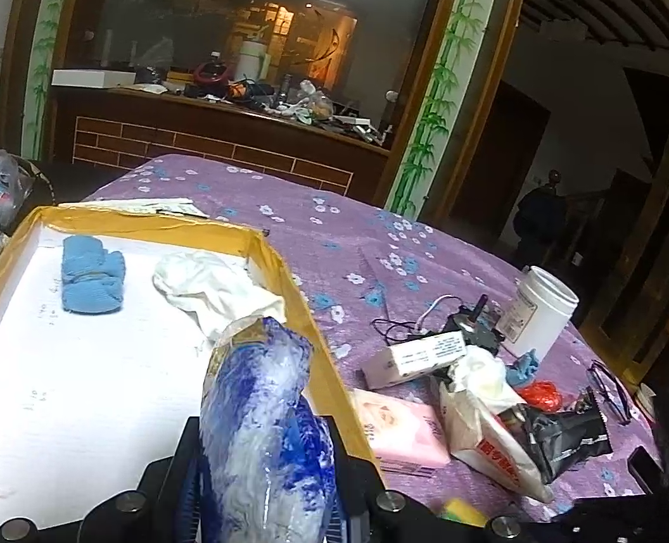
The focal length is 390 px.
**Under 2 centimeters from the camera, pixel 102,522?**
No

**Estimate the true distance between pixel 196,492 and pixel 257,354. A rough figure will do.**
About 4 centimeters

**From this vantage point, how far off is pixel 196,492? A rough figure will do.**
About 8 centimeters

